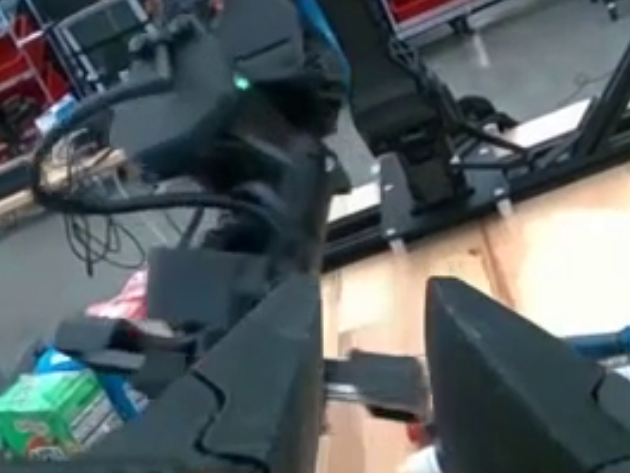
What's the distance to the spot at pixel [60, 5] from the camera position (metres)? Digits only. 4.570
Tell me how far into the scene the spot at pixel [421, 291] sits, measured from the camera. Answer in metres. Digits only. 0.674
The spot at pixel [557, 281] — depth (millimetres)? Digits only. 596
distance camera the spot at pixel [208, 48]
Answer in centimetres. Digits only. 35.5
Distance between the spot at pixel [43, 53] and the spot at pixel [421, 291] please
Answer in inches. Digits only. 166.0
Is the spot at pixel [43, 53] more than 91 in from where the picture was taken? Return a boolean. true
